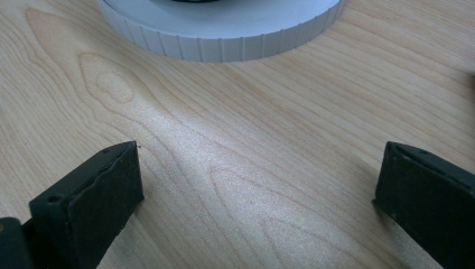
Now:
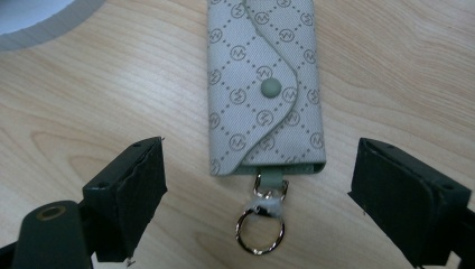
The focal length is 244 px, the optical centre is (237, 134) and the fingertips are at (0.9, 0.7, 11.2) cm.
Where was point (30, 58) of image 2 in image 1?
[225, 74]
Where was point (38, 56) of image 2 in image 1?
[235, 73]
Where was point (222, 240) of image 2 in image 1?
out of view
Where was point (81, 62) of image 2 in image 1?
[289, 90]
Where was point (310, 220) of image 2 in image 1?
out of view
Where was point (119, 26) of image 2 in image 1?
[339, 61]
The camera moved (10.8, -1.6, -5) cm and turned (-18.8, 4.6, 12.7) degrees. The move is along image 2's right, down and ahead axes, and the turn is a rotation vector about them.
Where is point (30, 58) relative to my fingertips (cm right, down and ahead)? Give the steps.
Same point in image 1: (225, 74)
Lens distortion: small
With the camera's turn undone = (225, 74) rotated by (18.8, -4.6, -12.7) degrees = (177, -15)
Shift in x = 177 - 30 = 147 px
Pixels from centre = 177 - 237 = -60 px
Depth = (focal length · move right - pixels from centre · move ahead) / shift = (244 · 10.8 - (-60) · (-5)) / 147 = (2635.2 - 300) / 147 = 2335.2 / 147 = 15.9 cm
Right of the camera = (x - centre x) · depth / focal length = (30 - 237) · 15.9 / 244 = -13.5 cm
Down from the camera = (y - centre y) · depth / focal length = (58 - 134) · 15.9 / 244 = -5.0 cm
Offset = (right, down, depth) - fingertips = (-13.5, -5.0, 15.9) - (0.9, 0.7, 11.2) = (-14.4, -5.7, 4.7) cm
Would the fingertips close on that exact spot? no
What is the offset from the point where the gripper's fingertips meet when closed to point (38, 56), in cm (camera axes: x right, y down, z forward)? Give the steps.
Same point in image 1: (235, 73)
Lens distortion: small
With the camera's turn undone = (235, 73) rotated by (18.8, -4.6, -12.7) degrees = (188, -19)
Shift in x = 188 - 38 = 150 px
Pixels from centre = 188 - 237 = -49 px
Depth = (focal length · move right - pixels from centre · move ahead) / shift = (244 · 10.8 - (-49) · (-5)) / 150 = (2635.2 - 245) / 150 = 2390.2 / 150 = 15.9 cm
Right of the camera = (x - centre x) · depth / focal length = (38 - 237) · 15.9 / 244 = -13.0 cm
Down from the camera = (y - centre y) · depth / focal length = (56 - 134) · 15.9 / 244 = -5.1 cm
Offset = (right, down, depth) - fingertips = (-13.0, -5.1, 15.9) - (0.9, 0.7, 11.2) = (-13.9, -5.8, 4.7) cm
Would the fingertips close on that exact spot? no
